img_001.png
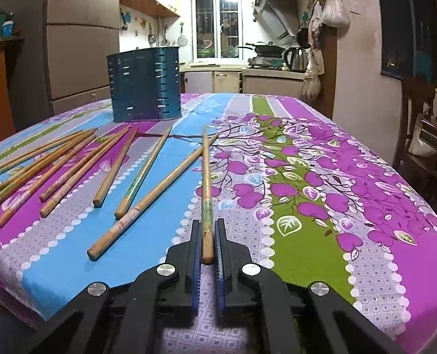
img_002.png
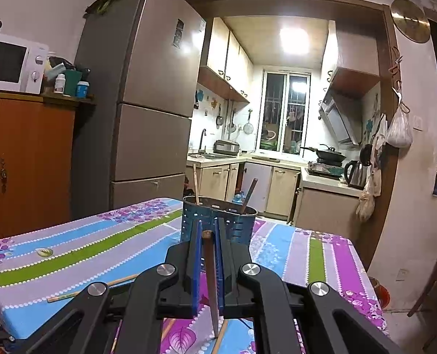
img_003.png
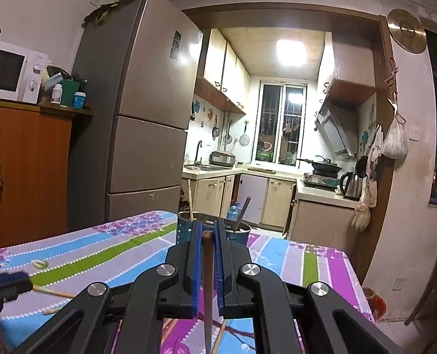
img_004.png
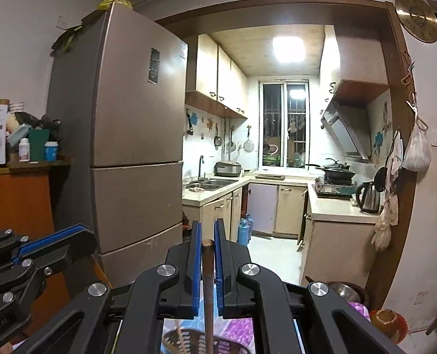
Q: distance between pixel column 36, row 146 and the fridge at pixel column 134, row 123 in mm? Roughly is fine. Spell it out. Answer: Four hundred forty millimetres.
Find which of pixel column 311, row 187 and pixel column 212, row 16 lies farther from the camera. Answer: Pixel column 311, row 187.
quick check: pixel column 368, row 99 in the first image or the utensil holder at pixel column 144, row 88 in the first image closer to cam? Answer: The utensil holder at pixel column 144, row 88 in the first image.
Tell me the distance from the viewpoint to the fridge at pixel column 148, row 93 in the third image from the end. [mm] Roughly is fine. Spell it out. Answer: Nine hundred eighty-three millimetres.
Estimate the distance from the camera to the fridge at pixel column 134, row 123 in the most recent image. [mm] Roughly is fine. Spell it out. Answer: Eight hundred seventy-nine millimetres.
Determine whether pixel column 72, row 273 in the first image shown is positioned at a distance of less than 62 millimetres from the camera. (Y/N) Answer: N.
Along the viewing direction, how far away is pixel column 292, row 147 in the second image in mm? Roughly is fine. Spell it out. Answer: Three thousand four hundred seventy-two millimetres.
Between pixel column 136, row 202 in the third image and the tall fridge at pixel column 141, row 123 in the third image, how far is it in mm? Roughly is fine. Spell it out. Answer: Three hundred ninety-four millimetres.
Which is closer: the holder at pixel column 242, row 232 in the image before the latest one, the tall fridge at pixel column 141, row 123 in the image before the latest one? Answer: The holder.
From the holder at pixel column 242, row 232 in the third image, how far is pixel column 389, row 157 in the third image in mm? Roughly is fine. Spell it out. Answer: One thousand one hundred eighty-six millimetres.
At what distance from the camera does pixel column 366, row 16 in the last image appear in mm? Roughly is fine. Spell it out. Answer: Nine hundred twenty-seven millimetres.
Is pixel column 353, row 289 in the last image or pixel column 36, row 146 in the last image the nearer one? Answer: Pixel column 36, row 146 in the last image.
